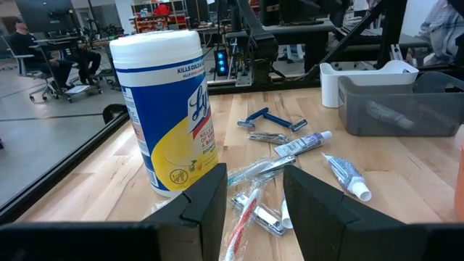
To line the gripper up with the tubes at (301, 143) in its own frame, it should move 0.081 m to the right and 0.069 m down.
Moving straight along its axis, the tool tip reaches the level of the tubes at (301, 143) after 0.200 m.
